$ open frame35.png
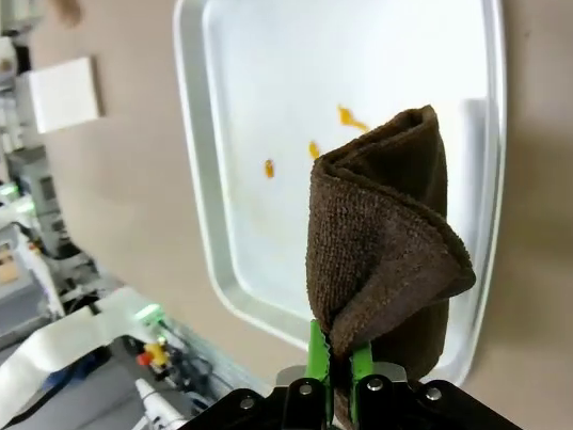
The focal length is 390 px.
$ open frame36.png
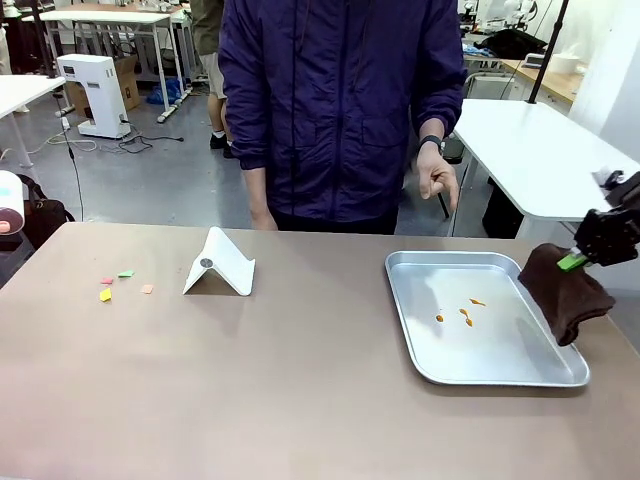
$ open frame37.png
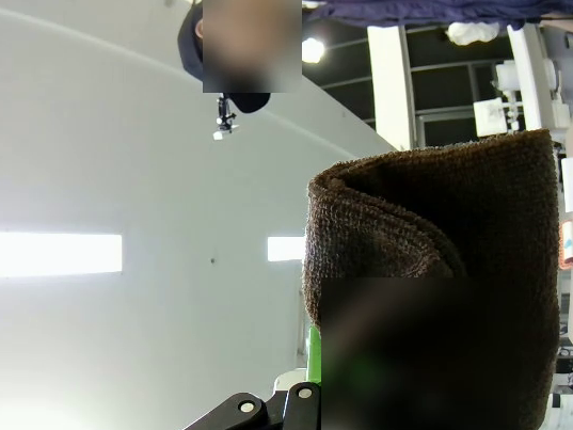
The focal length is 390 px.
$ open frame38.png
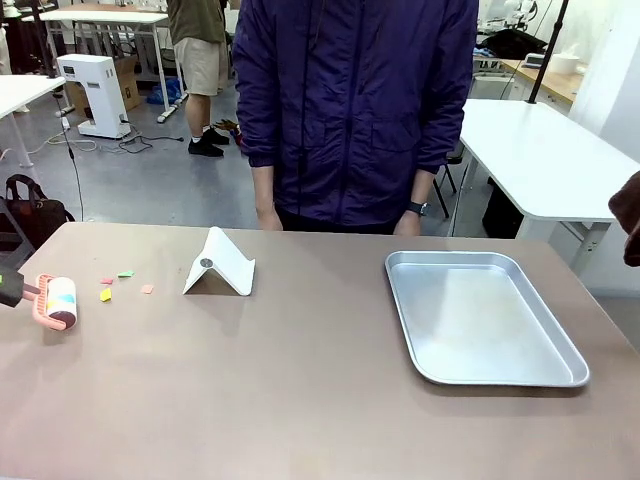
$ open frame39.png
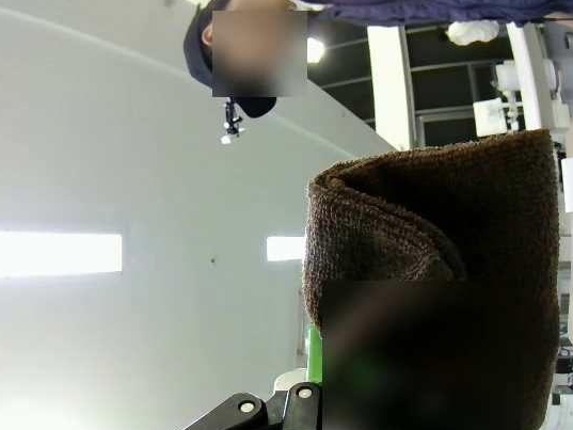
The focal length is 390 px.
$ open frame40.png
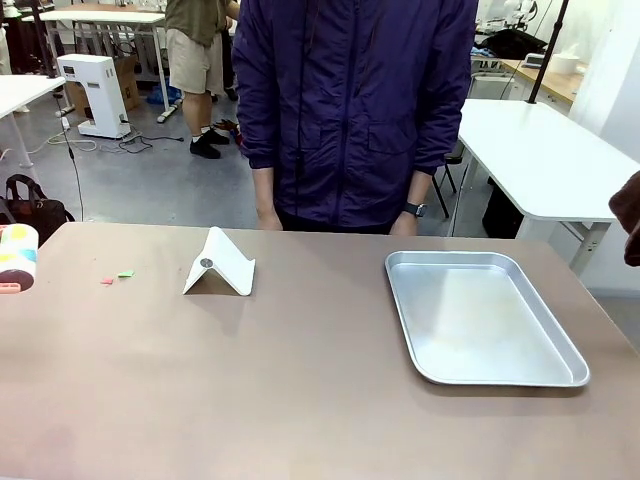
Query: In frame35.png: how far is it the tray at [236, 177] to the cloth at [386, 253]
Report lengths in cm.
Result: 29.3
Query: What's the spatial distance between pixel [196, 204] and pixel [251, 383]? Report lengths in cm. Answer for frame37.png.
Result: 126.9
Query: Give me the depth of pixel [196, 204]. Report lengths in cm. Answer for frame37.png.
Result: 211.2
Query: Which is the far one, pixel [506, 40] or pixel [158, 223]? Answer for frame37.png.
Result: pixel [506, 40]
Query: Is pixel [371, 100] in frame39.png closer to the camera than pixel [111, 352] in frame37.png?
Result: no
